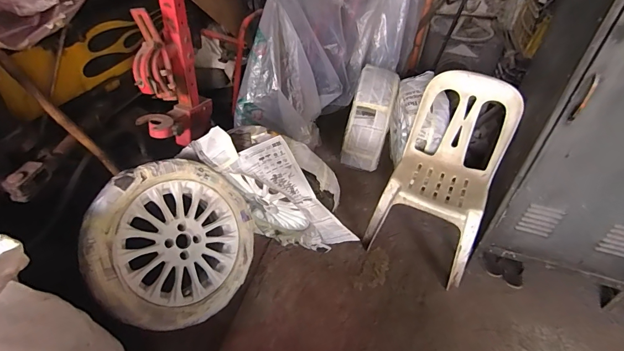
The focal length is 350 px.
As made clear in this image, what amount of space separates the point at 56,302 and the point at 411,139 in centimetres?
148.9

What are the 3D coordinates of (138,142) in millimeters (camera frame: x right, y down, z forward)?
(-817, -157, 1640)

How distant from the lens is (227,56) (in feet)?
7.276

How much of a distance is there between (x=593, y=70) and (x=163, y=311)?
158.7cm

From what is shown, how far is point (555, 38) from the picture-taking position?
144.9 cm

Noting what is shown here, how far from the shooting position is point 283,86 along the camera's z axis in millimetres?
1929

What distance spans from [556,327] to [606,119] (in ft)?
3.227

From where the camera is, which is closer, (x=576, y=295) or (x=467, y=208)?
(x=467, y=208)

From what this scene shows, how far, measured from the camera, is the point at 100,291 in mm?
1114

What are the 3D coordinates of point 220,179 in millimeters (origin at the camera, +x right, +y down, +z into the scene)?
(-375, 15, 1432)

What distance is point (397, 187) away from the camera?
1.516 metres

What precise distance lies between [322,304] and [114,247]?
0.833 metres

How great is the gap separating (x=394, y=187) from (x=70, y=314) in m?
1.203

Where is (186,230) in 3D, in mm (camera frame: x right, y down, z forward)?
(-473, 206, 1318)

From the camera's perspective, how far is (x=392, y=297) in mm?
1570

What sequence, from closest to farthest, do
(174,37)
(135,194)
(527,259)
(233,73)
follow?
(135,194)
(174,37)
(527,259)
(233,73)

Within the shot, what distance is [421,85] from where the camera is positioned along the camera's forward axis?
189.7 cm

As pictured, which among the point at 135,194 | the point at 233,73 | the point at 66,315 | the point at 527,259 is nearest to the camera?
the point at 66,315

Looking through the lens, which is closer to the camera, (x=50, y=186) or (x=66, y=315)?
(x=66, y=315)

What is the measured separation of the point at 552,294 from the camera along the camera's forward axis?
1705 millimetres

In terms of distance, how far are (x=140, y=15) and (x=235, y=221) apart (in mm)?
835

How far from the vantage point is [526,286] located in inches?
68.20
